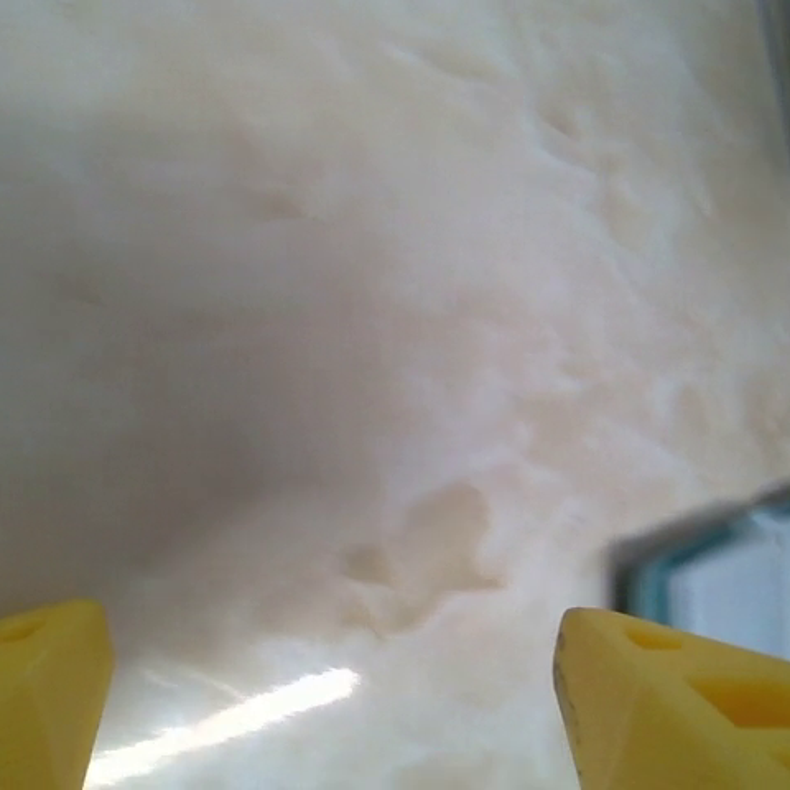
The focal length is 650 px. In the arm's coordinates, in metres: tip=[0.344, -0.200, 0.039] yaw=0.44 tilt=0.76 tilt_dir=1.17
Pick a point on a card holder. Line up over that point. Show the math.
Card holder: pixel (776, 568)
Going straight down, the gripper lands at: (251, 596)
Error right in the image ≈ 0.180 m
Error up in the image ≈ -0.016 m (measured parallel to the ground, though from here the point appears above the landing spot)
Image right, in the arm's axes = (cos(yaw), sin(yaw)) = (cos(0.44), sin(0.44)) = (0.905, 0.426)
Image up, in the arm's axes = (-sin(yaw), cos(yaw)) = (-0.426, 0.905)
Move = error right × image right + error up × image up = 0.180 × (0.905, 0.426) + (-0.016) × (-0.426, 0.905) = (0.170, 0.062) m
Goal = tip + move = (0.344, -0.200) + (0.170, 0.062) = (0.514, -0.138) m
Distance to move = √(0.170² + 0.062²) = 0.181 m
Lined up before moving (within 0.02 m)? 0.181 ≥ 0.02, so no
